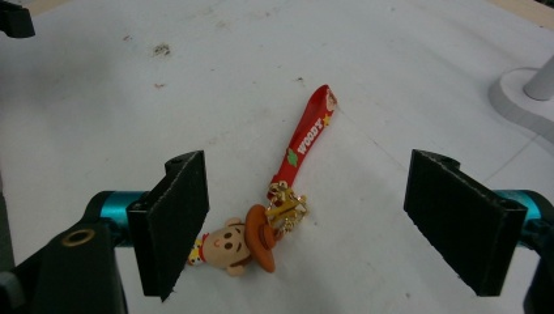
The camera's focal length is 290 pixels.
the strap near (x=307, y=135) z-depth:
0.22 m
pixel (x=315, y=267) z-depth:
0.18 m
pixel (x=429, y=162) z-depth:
0.09 m
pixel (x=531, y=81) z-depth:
0.23 m
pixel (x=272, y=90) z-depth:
0.26 m
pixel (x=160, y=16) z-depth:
0.34 m
